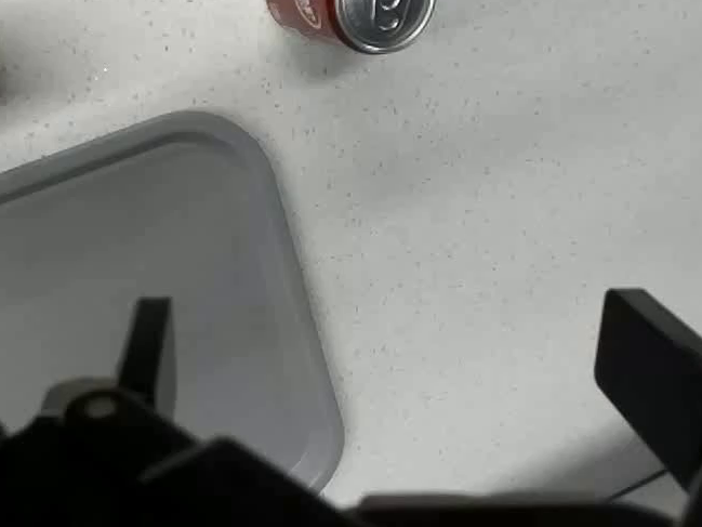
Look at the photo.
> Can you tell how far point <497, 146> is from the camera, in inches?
22.0in from the camera.
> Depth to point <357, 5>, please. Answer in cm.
Roughly 37.1cm from the viewpoint.
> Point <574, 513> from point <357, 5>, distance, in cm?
Around 31.2cm.
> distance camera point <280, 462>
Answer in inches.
About 22.5in from the camera.
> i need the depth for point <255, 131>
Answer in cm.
That's 48.0cm.
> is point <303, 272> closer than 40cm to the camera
No.
